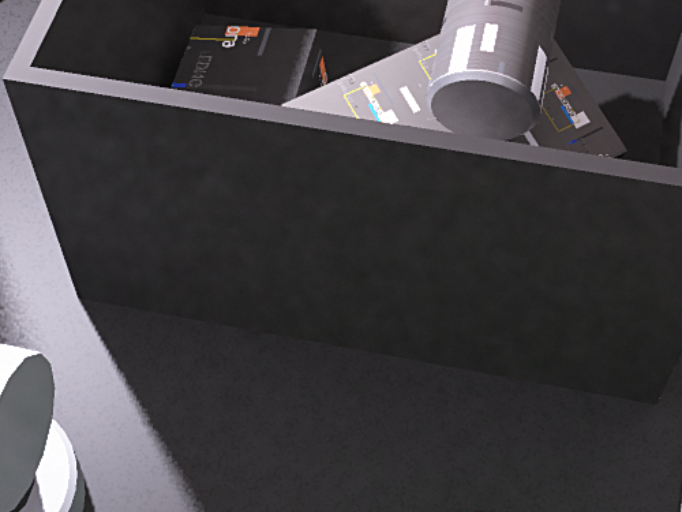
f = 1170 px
Prompt: Compared to the point at x=506, y=474, how much farther from the lens is the point at x=14, y=180?
Response: 0.137m

Prompt: Tell me which of the point at x=33, y=276 and the point at x=205, y=216 is more distant from the lens.
Response: the point at x=33, y=276

Prompt: Please report the distance between the lens and the can @ x=495, y=45.
Response: 0.738m

Prompt: how far the can @ x=495, y=45 from the point at x=52, y=467
Response: 0.377m

Prompt: Checking: how far is the point at x=52, y=467 from my camera right now?
Response: 0.707m

